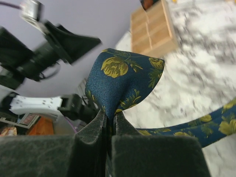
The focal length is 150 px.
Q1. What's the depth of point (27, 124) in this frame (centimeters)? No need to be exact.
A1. About 216 cm

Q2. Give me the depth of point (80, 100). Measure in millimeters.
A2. About 563 mm

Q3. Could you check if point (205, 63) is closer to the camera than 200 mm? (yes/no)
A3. No

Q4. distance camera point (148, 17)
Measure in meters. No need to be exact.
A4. About 0.59 m

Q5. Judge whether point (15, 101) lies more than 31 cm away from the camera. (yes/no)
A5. Yes

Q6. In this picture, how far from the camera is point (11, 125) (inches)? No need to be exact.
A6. About 83 in

